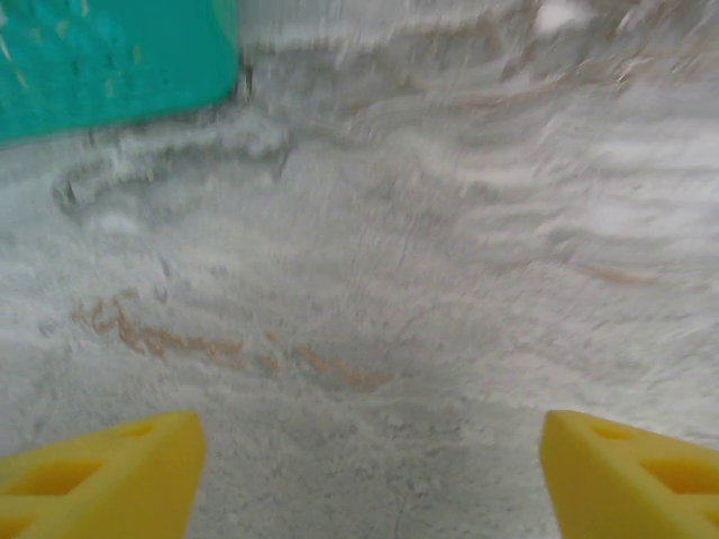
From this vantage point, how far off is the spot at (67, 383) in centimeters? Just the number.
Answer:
16.1
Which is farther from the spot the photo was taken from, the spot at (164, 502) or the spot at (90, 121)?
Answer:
spot at (90, 121)
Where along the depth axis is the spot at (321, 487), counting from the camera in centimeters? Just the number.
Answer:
14.0
